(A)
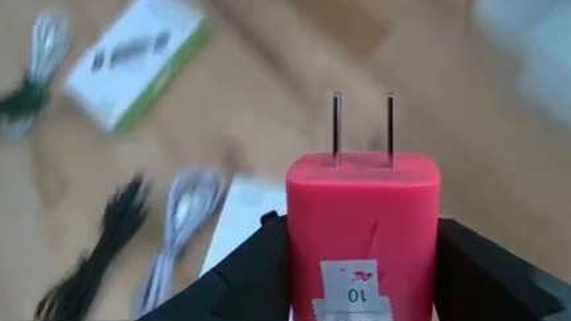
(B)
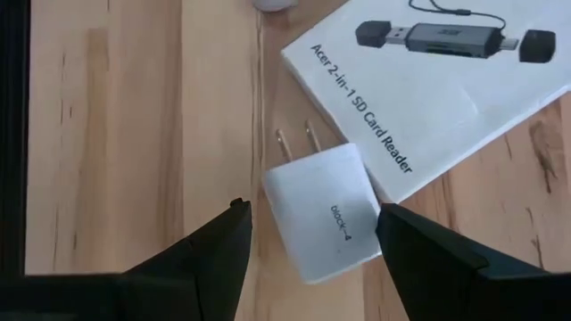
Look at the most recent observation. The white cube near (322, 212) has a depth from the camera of 10.9 cm.
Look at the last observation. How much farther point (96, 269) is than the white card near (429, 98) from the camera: 3.3 cm.
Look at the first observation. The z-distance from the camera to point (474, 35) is 27.7 cm.
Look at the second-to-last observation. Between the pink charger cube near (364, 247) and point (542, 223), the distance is 18.9 cm.
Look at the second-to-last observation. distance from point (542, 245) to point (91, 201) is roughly 32.4 cm
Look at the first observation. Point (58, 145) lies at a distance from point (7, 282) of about 11.7 cm.
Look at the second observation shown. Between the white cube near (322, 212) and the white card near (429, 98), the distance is 6.4 cm.
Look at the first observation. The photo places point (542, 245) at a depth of 22.1 cm.
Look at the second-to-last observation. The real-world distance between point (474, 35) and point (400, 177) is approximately 23.6 cm.
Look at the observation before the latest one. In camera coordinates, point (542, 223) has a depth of 22.5 cm.
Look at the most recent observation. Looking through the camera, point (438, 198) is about 13.0 cm away.
